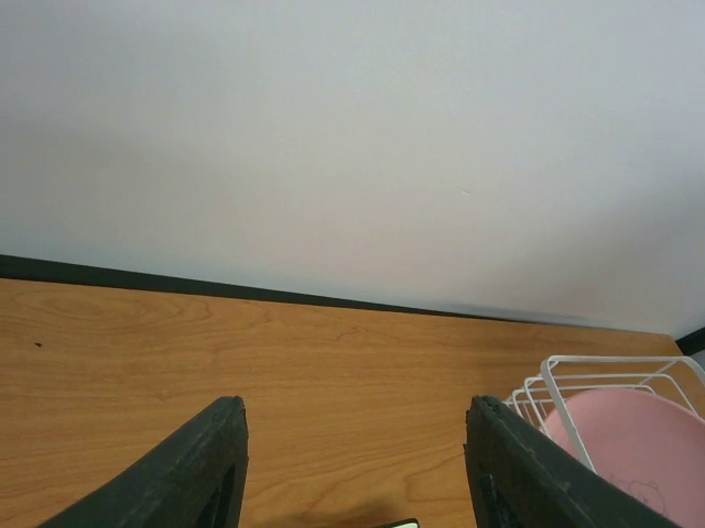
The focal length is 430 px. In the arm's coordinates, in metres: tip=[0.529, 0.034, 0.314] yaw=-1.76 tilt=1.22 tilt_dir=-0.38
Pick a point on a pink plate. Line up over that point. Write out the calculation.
Pink plate: pixel (644, 442)
Going straight down, the gripper lands: below the picture
Gap right in the picture ≈ 0.378 m
Gap up in the picture ≈ 0.107 m
Picture right, in the arm's axes = (cos(yaw), sin(yaw)) = (cos(-1.76), sin(-1.76)) = (-0.188, -0.982)
Picture up, in the arm's axes = (-sin(yaw), cos(yaw)) = (0.982, -0.188)
Move = gap right × picture right + gap up × picture up = 0.378 × (-0.188, -0.982) + 0.107 × (0.982, -0.188) = (0.034, -0.391) m
New position = tip + move = (0.529, 0.034) + (0.034, -0.391) = (0.563, -0.357) m
Distance to move = √(0.034² + (-0.391)²) = 0.392 m
Lined up before the move (within 0.02 m)? 0.392 ≥ 0.02, so no
